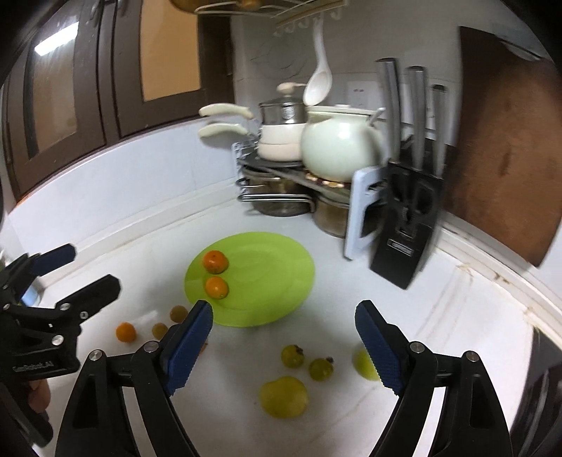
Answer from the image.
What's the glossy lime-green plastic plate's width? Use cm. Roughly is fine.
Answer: 21 cm
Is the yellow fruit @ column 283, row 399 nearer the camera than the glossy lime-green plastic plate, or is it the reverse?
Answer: the yellow fruit
